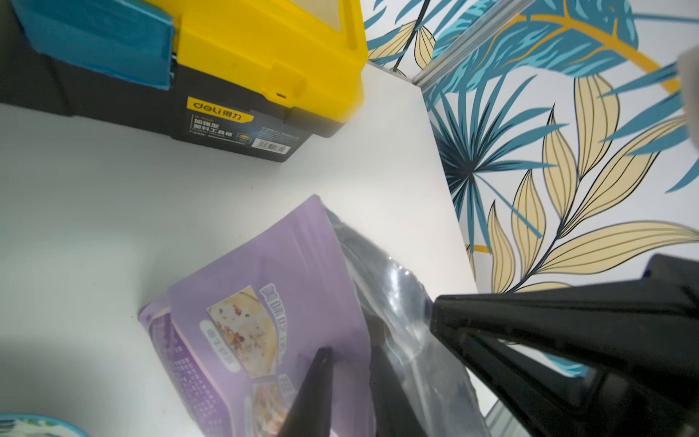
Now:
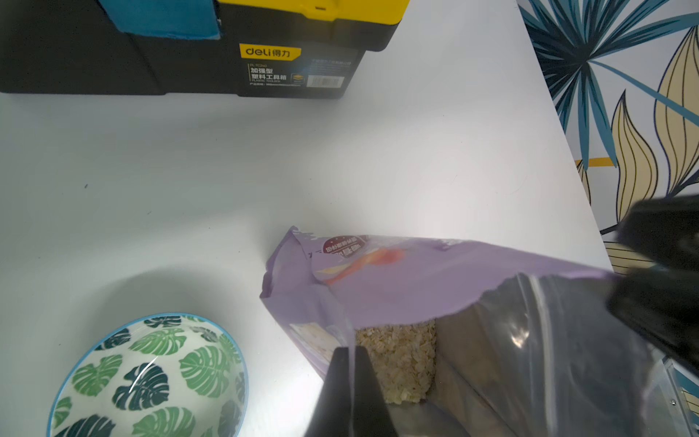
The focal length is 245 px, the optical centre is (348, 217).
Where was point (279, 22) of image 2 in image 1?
[237, 94]
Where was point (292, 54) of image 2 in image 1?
[244, 118]
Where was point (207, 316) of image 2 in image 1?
[61, 412]
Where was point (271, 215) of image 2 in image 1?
[185, 273]
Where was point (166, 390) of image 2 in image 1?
out of view
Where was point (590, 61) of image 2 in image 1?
[474, 174]
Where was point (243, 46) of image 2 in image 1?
[191, 99]
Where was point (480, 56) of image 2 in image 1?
[402, 151]
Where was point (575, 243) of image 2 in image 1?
hidden
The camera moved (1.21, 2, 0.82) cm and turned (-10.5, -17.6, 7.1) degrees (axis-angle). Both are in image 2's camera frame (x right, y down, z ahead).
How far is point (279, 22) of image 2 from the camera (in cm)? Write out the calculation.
Match in image 1: (237, 94)
Lens distortion: small, but non-square pixels can throw off triangulation
Depth by eye ~ 18.7 cm
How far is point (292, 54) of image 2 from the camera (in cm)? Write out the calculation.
Match in image 1: (244, 118)
Lens distortion: small, but non-square pixels can throw off triangulation
Depth by eye ~ 23.5 cm
